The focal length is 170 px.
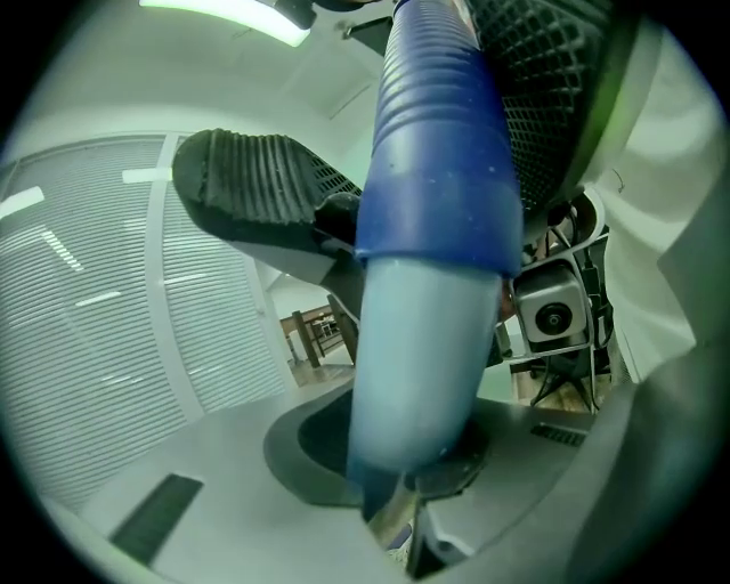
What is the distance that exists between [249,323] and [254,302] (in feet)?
0.374

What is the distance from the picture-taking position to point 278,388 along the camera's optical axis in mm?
782

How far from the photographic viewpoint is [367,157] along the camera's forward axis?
1.329 m

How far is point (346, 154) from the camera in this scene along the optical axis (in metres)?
1.442

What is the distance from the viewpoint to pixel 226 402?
57.3cm

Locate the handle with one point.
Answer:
(428, 228)

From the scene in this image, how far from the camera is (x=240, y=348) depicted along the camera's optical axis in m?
0.704

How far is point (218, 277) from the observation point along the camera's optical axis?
0.705m

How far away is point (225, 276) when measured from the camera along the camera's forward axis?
73.5cm

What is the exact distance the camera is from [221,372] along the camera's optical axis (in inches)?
23.89

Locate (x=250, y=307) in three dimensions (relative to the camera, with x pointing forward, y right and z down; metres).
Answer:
(0.799, -0.615, 0.078)

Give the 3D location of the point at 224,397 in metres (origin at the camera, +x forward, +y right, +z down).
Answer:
(0.574, -0.653, 0.478)
